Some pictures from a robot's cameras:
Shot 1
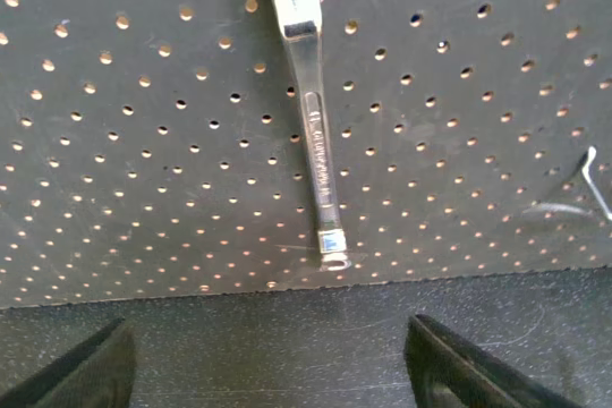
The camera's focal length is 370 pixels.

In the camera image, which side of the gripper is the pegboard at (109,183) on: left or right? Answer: left
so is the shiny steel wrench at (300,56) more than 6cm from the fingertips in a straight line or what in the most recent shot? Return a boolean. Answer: true
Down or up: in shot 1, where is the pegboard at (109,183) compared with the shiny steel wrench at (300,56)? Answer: down
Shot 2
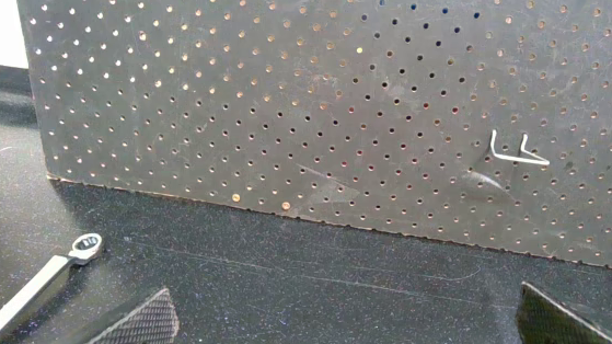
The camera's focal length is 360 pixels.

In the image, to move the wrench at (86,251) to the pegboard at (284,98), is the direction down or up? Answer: up
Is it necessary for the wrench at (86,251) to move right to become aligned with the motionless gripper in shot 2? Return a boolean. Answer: true
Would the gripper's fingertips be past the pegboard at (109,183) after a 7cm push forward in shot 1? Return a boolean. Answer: false
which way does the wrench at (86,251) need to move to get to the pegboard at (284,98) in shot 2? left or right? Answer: right
